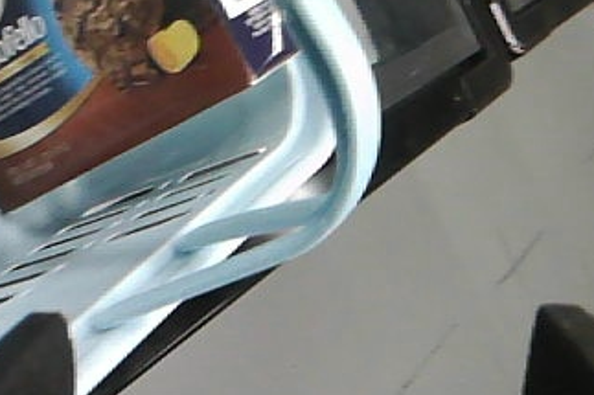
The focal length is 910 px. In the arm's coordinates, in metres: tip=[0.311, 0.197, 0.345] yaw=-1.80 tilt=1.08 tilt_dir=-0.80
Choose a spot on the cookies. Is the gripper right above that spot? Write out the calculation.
Cookies: at (70, 17)
Going straight down, the gripper lands: left of the image
Gap right in the image ≈ 0.061 m
Gap up in the image ≈ 0.169 m
Image right, in the arm's axes = (cos(yaw), sin(yaw)) = (cos(-1.80), sin(-1.80)) = (-0.227, -0.974)
Image up, in the arm's axes = (-sin(yaw), cos(yaw)) = (0.974, -0.227)
Move = gap right * image right + gap up * image up = 0.061 * (-0.227, -0.974) + 0.169 * (0.974, -0.227) = (0.151, -0.098) m
New position = tip + move = (0.311, 0.197) + (0.151, -0.098) = (0.462, 0.099) m
Distance to move = sqrt(0.151^2 + (-0.098)^2) = 0.180 m
Lined up (within 0.02 m)? 0.180 >= 0.02, so no
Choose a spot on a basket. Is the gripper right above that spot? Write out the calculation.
Basket: at (355, 111)
Going straight down, the gripper lands: left of the image
Gap right in the image ≈ 0.044 m
Gap up in the image ≈ 0.066 m
Image right, in the arm's axes = (cos(yaw), sin(yaw)) = (cos(-1.80), sin(-1.80)) = (-0.227, -0.974)
Image up, in the arm's axes = (-sin(yaw), cos(yaw)) = (0.974, -0.227)
Move = gap right * image right + gap up * image up = 0.044 * (-0.227, -0.974) + 0.066 * (0.974, -0.227) = (0.054, -0.058) m
New position = tip + move = (0.311, 0.197) + (0.054, -0.058) = (0.365, 0.139) m
Distance to move = sqrt(0.054^2 + (-0.058)^2) = 0.079 m
Lined up (within 0.02 m)? 0.079 >= 0.02, so no
